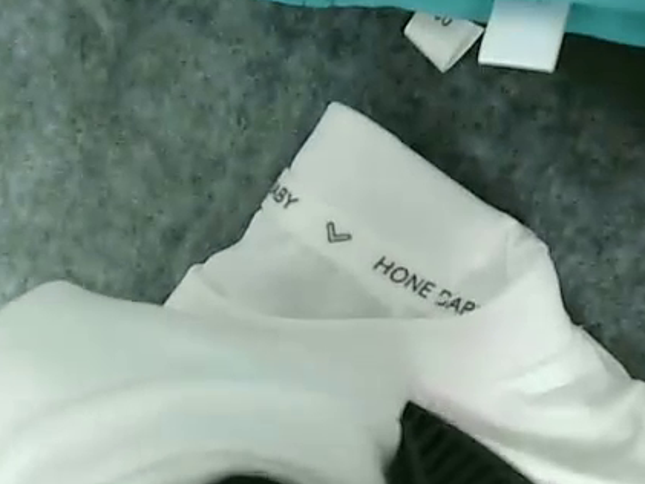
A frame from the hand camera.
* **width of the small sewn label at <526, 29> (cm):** 1.3
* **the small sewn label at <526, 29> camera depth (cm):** 12.1
